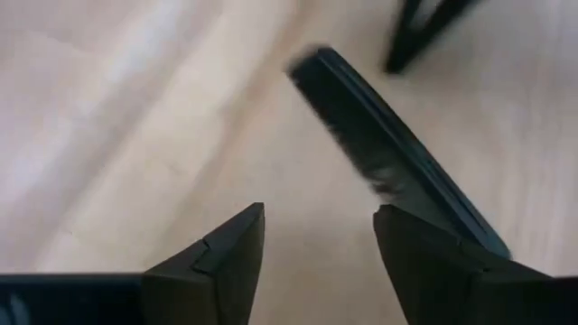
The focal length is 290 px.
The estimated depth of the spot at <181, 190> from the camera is 13 cm.
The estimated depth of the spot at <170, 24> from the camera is 17 cm.
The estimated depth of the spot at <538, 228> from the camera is 12 cm.
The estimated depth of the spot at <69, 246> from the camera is 13 cm.
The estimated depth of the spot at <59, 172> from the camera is 14 cm.
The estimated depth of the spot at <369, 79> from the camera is 15 cm.
